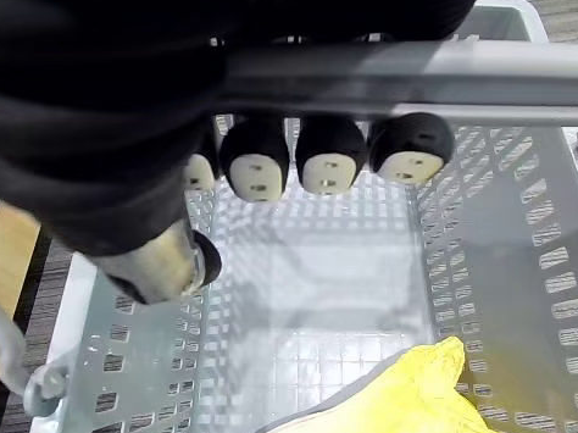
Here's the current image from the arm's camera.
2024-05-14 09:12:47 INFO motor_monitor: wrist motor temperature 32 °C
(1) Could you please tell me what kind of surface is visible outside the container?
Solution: A dark, wood-grain surface
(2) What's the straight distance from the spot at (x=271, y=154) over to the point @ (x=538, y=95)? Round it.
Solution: 0.06 m
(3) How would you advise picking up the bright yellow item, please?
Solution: Grip it gently and lift slowly
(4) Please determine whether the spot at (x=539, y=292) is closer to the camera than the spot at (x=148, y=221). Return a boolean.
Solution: false
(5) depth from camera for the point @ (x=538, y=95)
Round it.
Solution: 0.08 m
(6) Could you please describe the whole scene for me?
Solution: A black robotic hand with pale fingertips reaches over a light grey plastic basket with slotted sides. A bright yellow, crumpled-looking item lies in the lower right part of the view. Part of a tan wooden surface and a dark wood-grain surface show at the edges.
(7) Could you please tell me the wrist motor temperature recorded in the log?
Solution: 32 °C
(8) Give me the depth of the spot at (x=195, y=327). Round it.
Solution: 0.33 m
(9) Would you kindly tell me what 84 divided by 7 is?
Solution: 12
